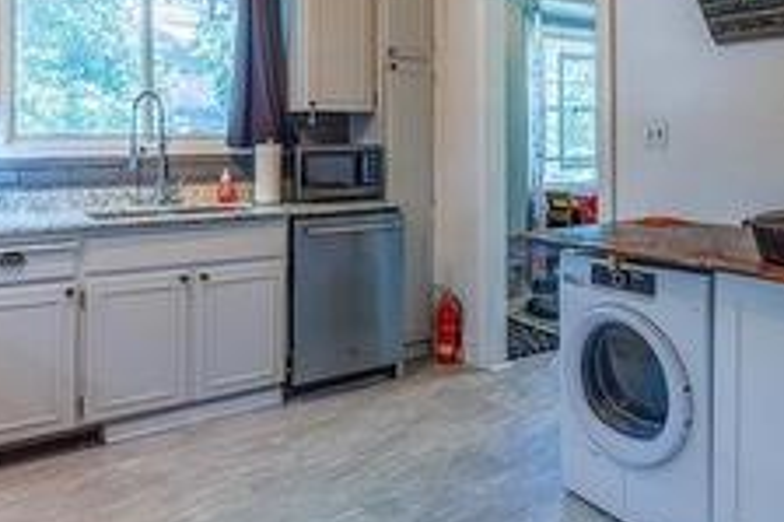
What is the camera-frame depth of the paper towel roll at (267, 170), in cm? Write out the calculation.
Edges: (268, 141), (267, 206)
Actual span across the view ≈ 33.1 cm
Span in pixels = √((268 − 267)² + (206 − 141)²) = 65 px
Focal length ≈ 730 px
Depth = focal length × actual span / span in pixels = 730 × 33.1 / 65 = 371.7 cm
